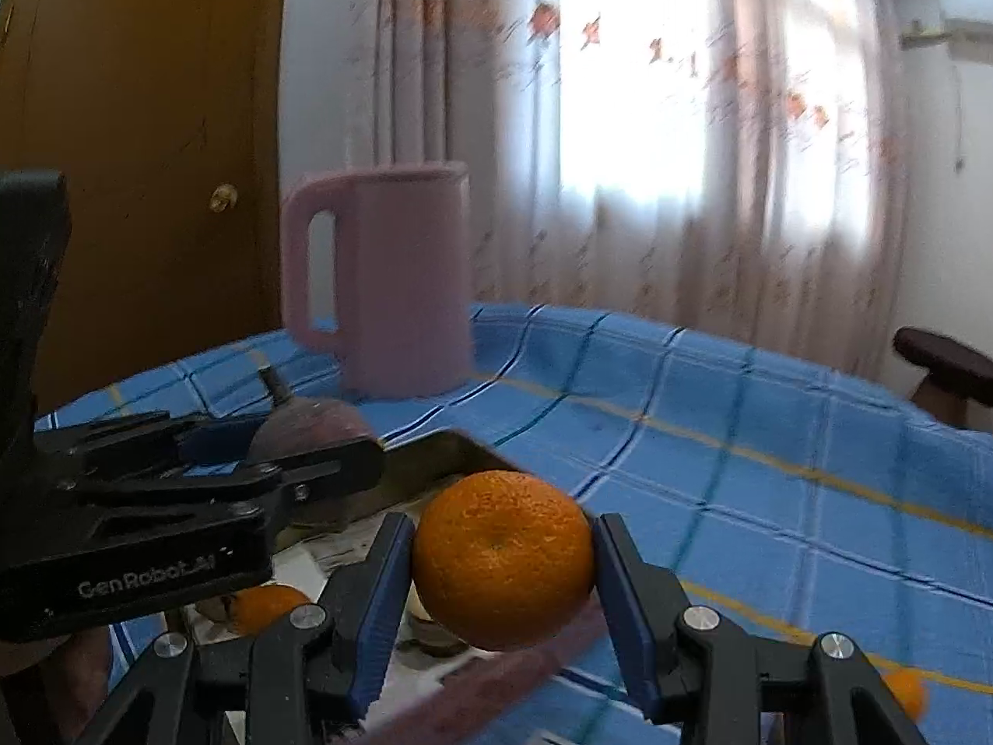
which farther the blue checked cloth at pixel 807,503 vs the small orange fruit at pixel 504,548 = blue checked cloth
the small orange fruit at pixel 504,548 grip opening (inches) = 1.7
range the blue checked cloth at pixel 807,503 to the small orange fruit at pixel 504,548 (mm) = 288
